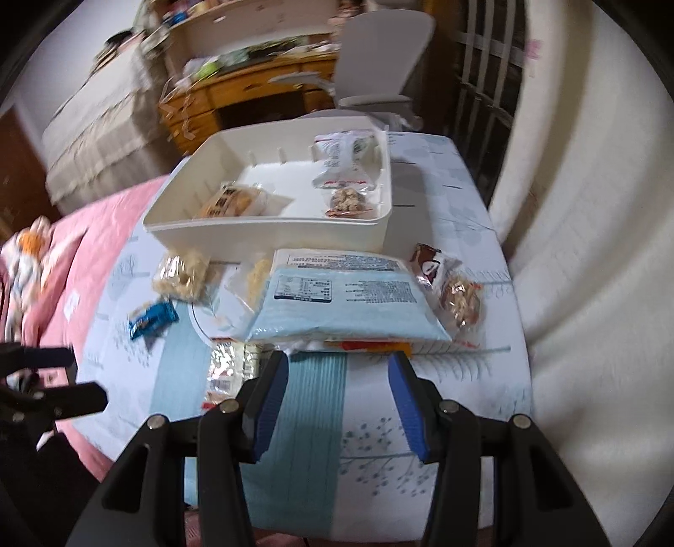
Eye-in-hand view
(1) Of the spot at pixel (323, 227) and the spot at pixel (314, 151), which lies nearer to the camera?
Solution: the spot at pixel (323, 227)
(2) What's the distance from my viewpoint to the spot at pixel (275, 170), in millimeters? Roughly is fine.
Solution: approximately 422 mm
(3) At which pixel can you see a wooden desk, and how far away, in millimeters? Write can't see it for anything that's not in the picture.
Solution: (252, 93), 958 mm
